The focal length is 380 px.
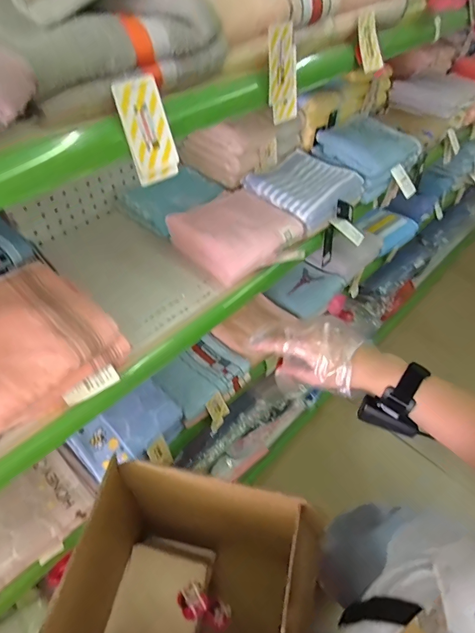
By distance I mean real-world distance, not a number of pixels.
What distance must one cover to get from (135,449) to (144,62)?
608mm

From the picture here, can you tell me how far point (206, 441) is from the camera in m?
1.047

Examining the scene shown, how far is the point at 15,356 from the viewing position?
16.60 inches

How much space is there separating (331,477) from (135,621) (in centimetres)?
89.9

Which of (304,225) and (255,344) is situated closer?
(255,344)

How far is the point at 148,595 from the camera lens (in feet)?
2.550

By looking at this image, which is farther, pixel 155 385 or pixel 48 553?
pixel 155 385

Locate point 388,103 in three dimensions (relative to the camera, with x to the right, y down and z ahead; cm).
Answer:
(44.0, -62.0, 110.3)

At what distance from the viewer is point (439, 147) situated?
113.3cm

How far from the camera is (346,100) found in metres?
0.901

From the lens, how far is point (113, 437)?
2.321 ft

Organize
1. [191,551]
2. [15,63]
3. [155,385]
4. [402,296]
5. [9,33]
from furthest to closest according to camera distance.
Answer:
1. [402,296]
2. [191,551]
3. [155,385]
4. [9,33]
5. [15,63]

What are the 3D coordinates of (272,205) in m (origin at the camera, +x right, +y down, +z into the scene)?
(0.067, -0.214, 0.733)

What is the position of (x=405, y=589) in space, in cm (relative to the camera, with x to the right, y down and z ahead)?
(17.6, 28.5, 39.8)

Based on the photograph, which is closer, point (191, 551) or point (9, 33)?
point (9, 33)

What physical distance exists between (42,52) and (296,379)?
1.364 feet

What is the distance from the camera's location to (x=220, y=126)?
75.6 cm

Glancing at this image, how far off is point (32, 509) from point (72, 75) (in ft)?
2.207

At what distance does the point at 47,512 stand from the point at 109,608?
0.276 m

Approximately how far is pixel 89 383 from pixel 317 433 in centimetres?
113.0

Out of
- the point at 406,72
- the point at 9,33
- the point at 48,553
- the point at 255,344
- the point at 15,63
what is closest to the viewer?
the point at 15,63

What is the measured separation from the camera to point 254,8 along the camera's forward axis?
364 mm

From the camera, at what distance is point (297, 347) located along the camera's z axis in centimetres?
48.3
